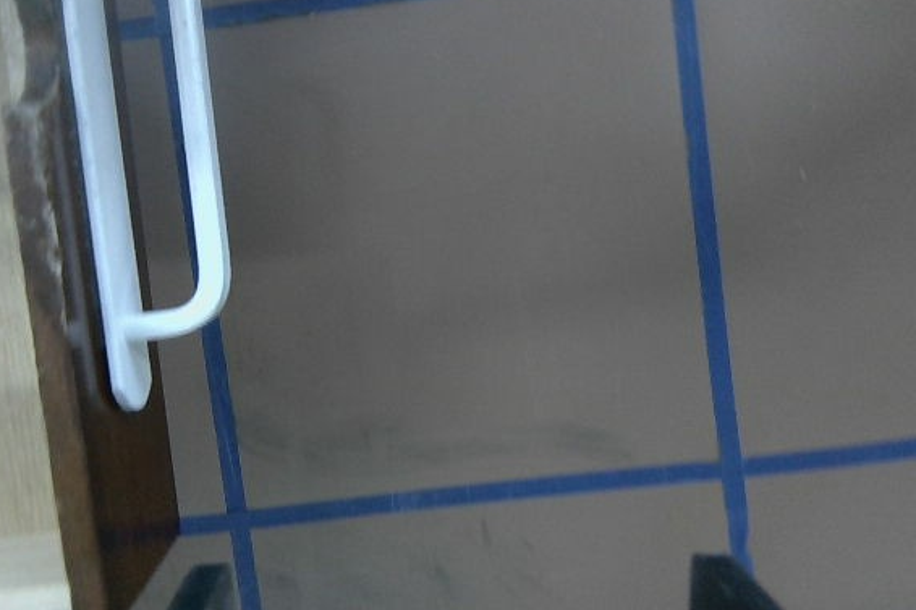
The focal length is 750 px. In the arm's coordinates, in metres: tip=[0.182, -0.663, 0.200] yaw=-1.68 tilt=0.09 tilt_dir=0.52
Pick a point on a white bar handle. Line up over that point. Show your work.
White bar handle: pixel (130, 327)
Spot straight below the gripper: (451, 413)
Gap right in the picture ≈ -0.093 m
Gap up in the picture ≈ 0.051 m
Picture right, in the arm's axes = (cos(yaw), sin(yaw)) = (cos(-1.68), sin(-1.68)) = (-0.109, -0.994)
Picture up, in the arm's axes = (-sin(yaw), cos(yaw)) = (0.994, -0.109)
Move = gap right * picture right + gap up * picture up = -0.093 * (-0.109, -0.994) + 0.051 * (0.994, -0.109) = (0.061, 0.087) m
Target = tip + move = (0.182, -0.663) + (0.061, 0.087) = (0.243, -0.576) m
Length of the move = sqrt(0.061^2 + 0.087^2) = 0.106 m
Already lined up (within 0.02 m)? 0.106 >= 0.02, so no
